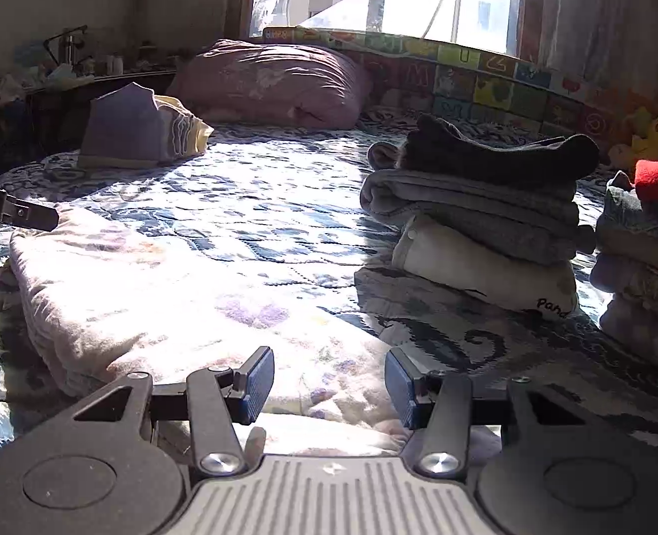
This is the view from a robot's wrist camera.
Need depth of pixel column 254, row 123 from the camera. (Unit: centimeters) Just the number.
119.0
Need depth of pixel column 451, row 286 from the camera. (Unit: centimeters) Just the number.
35.2
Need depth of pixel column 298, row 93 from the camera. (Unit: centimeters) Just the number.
113.2
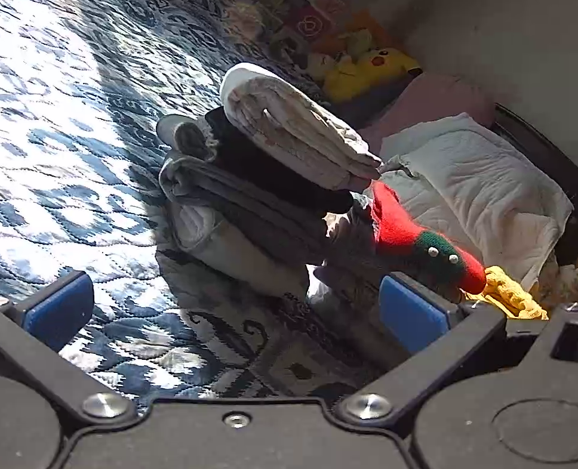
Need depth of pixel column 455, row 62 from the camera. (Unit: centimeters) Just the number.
163.1
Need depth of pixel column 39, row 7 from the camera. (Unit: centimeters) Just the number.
62.5
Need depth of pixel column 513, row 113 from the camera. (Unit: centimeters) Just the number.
137.3
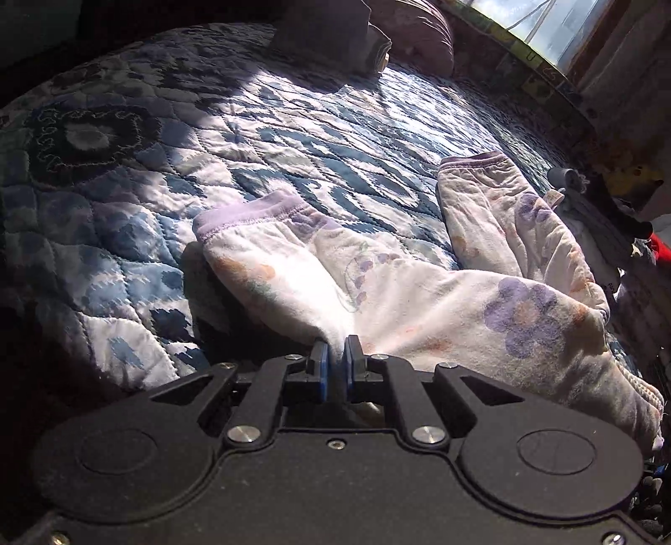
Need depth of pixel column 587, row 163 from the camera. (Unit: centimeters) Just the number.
140.2
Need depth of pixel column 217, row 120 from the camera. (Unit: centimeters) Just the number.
29.2
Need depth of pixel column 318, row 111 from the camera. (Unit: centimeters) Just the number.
39.1
